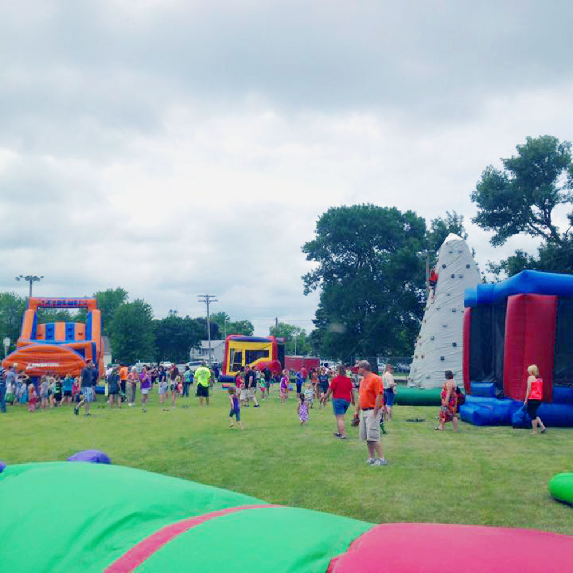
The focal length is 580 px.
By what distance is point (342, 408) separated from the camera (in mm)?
10656

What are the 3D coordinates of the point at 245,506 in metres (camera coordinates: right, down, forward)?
(-0.18, 0.99, 2.61)

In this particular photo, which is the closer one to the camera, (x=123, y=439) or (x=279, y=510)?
(x=279, y=510)

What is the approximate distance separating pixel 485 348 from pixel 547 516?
9.97m

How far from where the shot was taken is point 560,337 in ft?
40.7

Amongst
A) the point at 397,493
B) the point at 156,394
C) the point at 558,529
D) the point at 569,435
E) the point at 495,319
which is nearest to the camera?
the point at 558,529

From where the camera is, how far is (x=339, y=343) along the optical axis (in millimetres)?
42406

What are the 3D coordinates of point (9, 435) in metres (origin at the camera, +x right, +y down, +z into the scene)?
(-5.81, 3.12, 12.20)

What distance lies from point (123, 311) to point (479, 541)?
56136 millimetres

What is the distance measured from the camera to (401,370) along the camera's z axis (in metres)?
34.8

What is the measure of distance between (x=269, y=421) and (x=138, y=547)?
12219 mm

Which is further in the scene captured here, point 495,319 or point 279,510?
point 495,319

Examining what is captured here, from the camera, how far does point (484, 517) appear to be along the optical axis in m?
5.48

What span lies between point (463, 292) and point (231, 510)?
17695 mm

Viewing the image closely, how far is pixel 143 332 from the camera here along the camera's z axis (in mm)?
55781

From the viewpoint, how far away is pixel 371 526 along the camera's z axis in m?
2.34

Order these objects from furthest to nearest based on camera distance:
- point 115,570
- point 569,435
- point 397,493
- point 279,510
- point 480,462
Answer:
point 569,435
point 480,462
point 397,493
point 279,510
point 115,570

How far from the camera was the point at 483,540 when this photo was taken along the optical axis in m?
1.92

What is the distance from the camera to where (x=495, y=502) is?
6.06 m

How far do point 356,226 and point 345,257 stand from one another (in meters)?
2.52

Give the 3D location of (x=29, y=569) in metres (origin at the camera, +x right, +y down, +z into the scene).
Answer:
(-0.99, 1.09, 2.23)

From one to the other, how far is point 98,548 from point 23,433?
11.5 m

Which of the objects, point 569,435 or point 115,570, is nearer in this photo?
point 115,570
